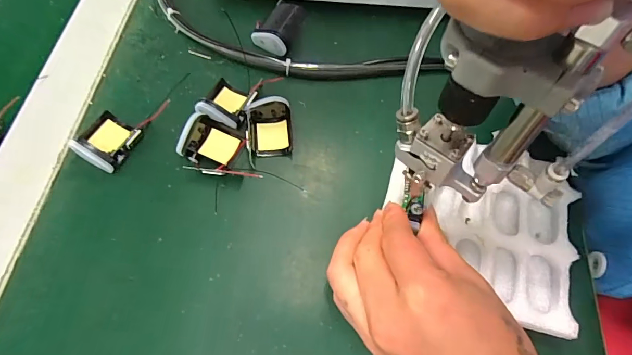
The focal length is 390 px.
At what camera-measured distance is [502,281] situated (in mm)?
257

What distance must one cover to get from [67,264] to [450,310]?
0.797 ft

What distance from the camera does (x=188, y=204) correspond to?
0.285 m

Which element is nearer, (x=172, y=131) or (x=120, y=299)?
(x=120, y=299)

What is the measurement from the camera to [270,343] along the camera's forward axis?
247 mm

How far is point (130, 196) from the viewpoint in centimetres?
28.5

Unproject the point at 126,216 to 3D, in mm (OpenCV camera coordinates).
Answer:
(-136, 28, 278)

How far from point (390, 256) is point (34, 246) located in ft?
0.786

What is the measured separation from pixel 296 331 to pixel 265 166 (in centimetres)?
12.2

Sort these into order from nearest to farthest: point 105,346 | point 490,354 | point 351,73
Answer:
point 490,354
point 105,346
point 351,73

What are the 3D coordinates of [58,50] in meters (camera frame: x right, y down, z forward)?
(-0.224, -0.110, 0.337)

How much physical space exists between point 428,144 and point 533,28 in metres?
0.083

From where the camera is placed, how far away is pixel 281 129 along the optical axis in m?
0.314

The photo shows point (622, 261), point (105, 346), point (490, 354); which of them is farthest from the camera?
point (622, 261)

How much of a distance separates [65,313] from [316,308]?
16.0 cm

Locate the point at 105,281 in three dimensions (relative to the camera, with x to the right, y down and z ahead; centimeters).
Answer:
(-13.9, 6.9, 25.7)

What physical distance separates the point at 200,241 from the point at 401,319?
15.2 centimetres

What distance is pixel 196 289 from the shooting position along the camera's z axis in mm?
259

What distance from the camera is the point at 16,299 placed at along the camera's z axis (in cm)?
24.9

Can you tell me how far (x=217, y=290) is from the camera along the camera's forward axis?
0.259 meters

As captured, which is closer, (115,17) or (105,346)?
(105,346)

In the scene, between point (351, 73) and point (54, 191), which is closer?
point (54, 191)

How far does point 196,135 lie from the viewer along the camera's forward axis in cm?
30.1
